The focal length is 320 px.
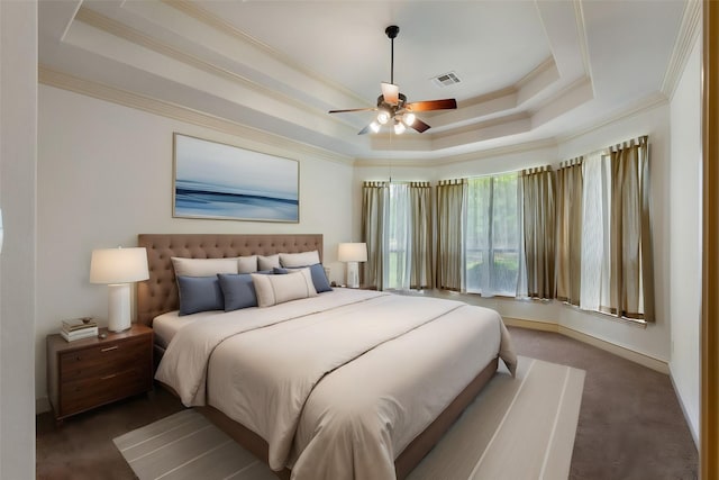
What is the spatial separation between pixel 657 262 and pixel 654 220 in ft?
1.35

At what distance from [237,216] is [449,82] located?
114 inches

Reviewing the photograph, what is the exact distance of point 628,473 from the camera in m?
1.85

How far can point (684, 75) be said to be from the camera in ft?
8.02

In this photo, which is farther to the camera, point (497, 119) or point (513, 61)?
point (497, 119)

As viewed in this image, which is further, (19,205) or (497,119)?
(497,119)

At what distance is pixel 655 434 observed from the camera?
219cm

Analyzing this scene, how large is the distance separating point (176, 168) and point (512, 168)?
4.43 m

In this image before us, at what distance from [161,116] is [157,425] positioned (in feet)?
8.95

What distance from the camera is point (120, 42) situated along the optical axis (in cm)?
249

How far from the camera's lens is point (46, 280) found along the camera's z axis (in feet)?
8.27

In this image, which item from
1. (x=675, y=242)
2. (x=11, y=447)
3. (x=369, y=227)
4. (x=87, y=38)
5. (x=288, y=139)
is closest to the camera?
(x=11, y=447)

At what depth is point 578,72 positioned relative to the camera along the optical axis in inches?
122

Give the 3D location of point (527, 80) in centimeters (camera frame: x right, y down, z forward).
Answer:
(189, -180, 365)

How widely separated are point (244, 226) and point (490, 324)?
289 cm

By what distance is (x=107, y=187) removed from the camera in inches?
111

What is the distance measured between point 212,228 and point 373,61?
2.47 metres

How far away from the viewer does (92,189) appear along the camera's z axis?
9.00ft

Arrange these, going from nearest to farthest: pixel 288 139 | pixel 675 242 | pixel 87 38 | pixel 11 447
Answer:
1. pixel 11 447
2. pixel 87 38
3. pixel 675 242
4. pixel 288 139

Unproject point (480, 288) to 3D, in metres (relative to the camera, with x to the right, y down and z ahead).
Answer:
(1.93, 0.77, 5.16)

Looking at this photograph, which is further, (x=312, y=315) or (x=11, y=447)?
(x=312, y=315)

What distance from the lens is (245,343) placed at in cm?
205

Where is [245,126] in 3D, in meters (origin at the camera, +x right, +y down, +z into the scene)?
(-1.35, -1.34, 3.82)
